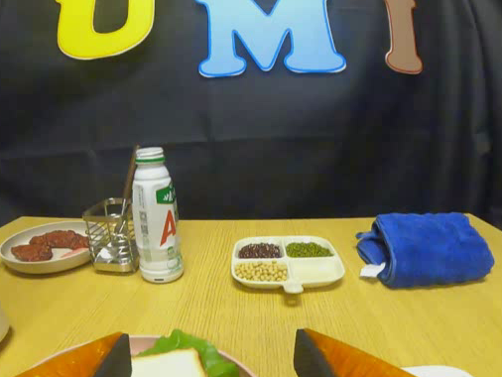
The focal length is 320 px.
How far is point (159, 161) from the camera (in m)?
0.413
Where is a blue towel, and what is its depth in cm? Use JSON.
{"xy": [430, 245], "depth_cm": 37.3}
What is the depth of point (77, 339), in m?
0.321
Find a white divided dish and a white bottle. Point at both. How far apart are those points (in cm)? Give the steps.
White divided dish: pixel (311, 270), depth ~ 43.2 cm
White bottle: pixel (156, 215), depth ~ 41.8 cm
Gap in the image plane ~ 22.7 cm
Depth gap = 43.2 - 41.8 = 1.4 cm
Total distance = sqrt(gap in the image plane**2 + depth gap**2) = sqrt(22.7**2 + 1.4**2) = 22.7 cm
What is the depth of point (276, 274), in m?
0.433
